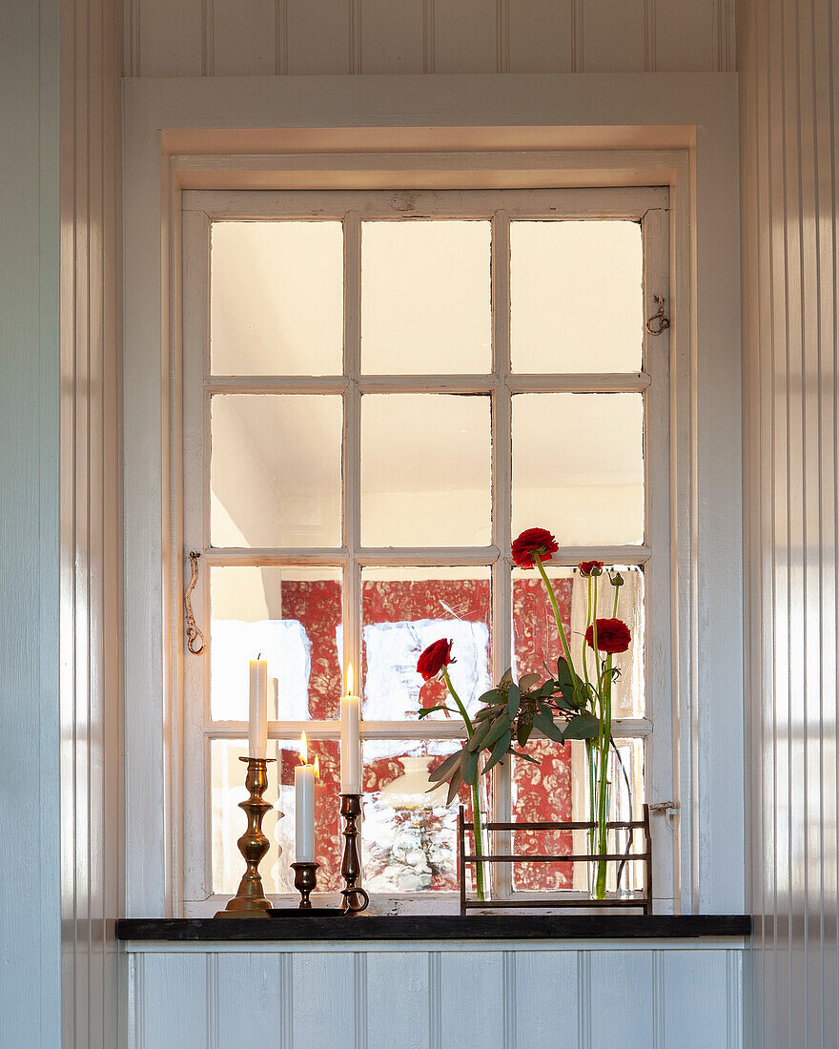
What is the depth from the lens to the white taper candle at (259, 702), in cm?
205.1
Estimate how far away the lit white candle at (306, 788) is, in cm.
199.5
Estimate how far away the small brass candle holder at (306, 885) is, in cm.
200.6
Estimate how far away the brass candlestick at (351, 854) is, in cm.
202.5
